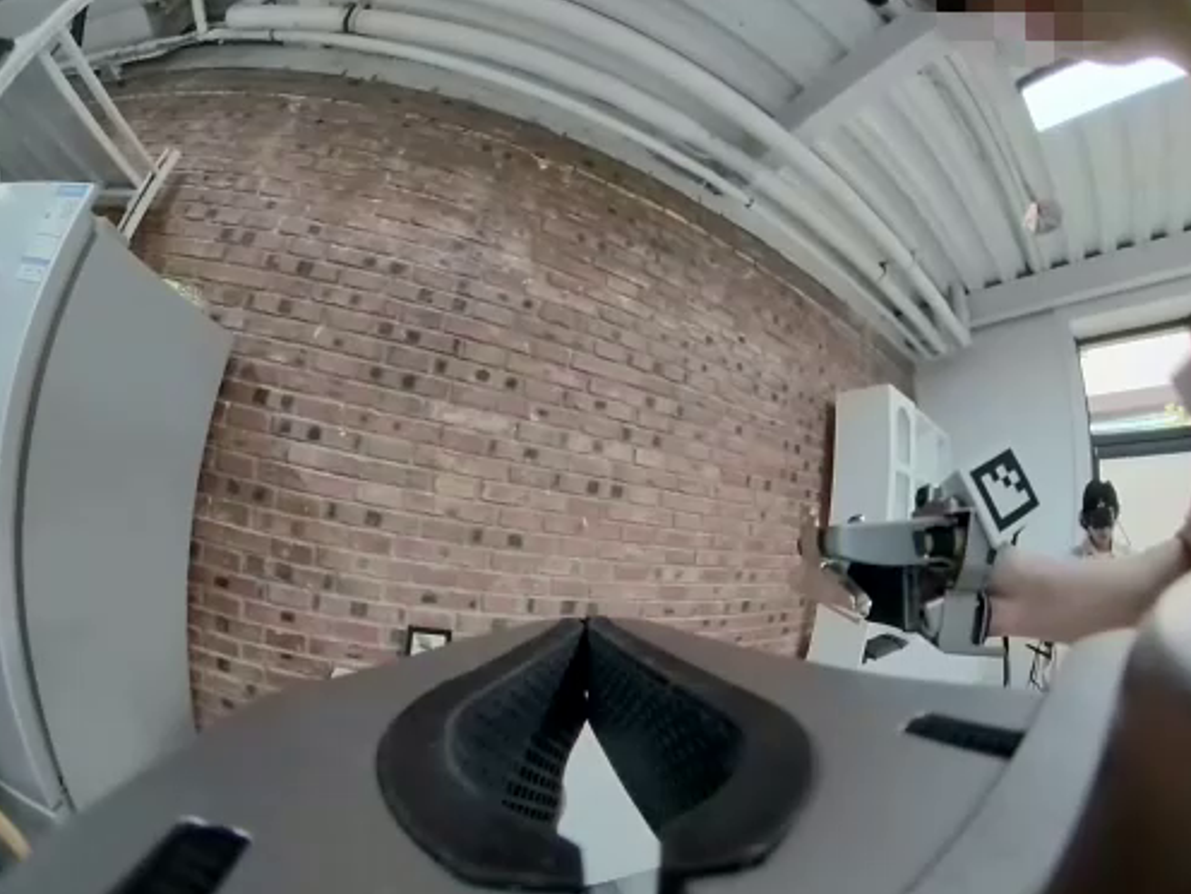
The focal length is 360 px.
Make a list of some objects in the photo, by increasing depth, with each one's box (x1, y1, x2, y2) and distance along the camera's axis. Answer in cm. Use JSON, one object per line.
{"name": "small picture frame", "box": [403, 625, 451, 656], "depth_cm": 80.8}
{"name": "white cabinet", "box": [828, 385, 953, 524], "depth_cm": 130.4}

